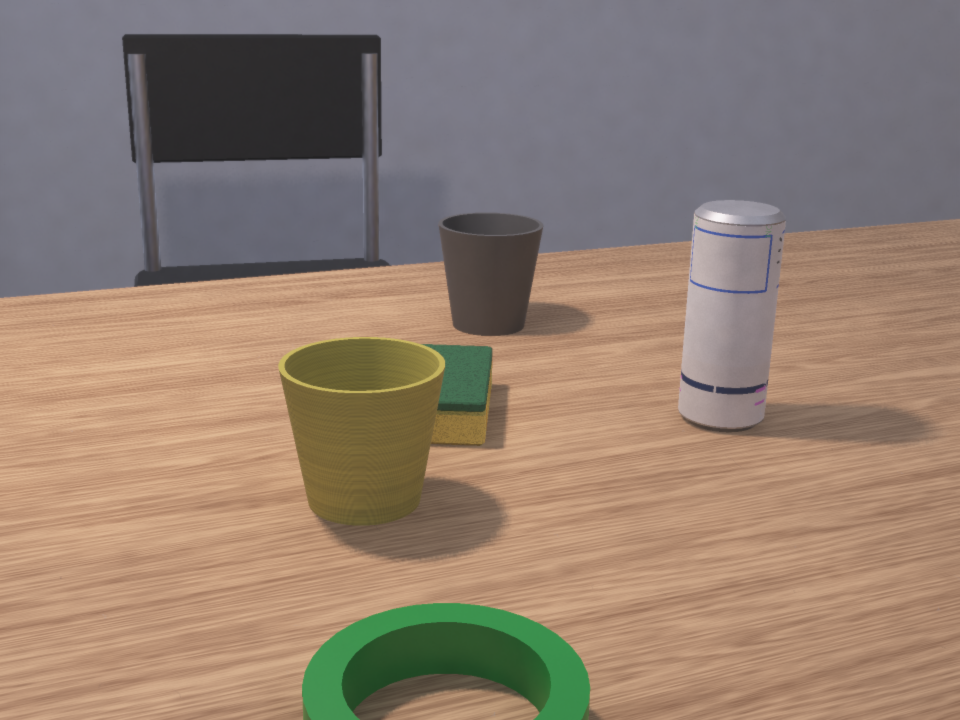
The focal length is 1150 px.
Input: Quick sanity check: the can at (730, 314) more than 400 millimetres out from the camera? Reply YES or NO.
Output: YES.
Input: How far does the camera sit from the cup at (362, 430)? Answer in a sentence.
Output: I'd say 553 millimetres.
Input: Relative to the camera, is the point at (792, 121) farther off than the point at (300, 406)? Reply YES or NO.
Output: YES.
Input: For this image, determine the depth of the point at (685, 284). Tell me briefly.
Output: 1017 millimetres.
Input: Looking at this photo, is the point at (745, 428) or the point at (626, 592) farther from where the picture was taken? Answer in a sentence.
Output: My answer is the point at (745, 428).
